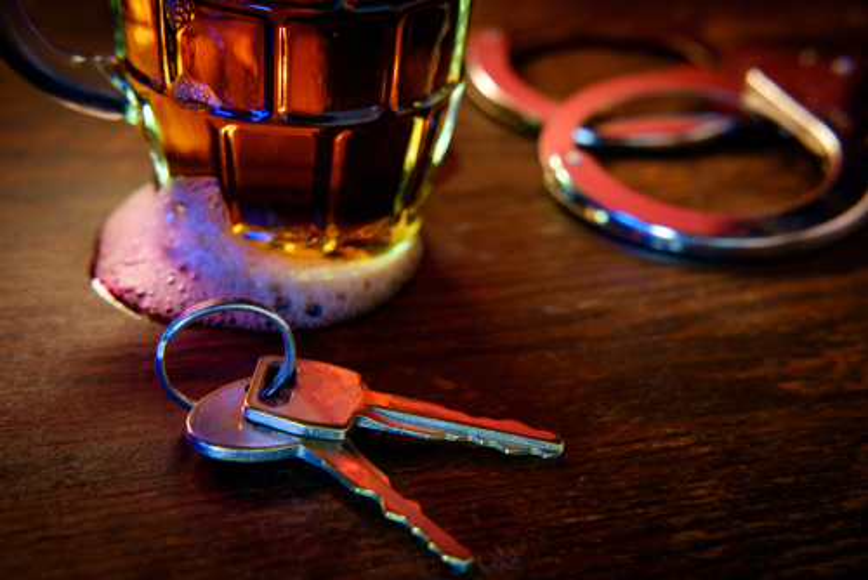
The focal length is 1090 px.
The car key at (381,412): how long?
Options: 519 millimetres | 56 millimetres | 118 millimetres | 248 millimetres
56 millimetres
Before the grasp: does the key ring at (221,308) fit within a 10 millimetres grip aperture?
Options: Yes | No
No
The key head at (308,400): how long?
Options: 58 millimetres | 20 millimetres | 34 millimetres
20 millimetres
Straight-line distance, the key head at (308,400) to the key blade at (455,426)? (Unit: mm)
27 millimetres.
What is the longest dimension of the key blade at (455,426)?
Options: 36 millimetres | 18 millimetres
36 millimetres
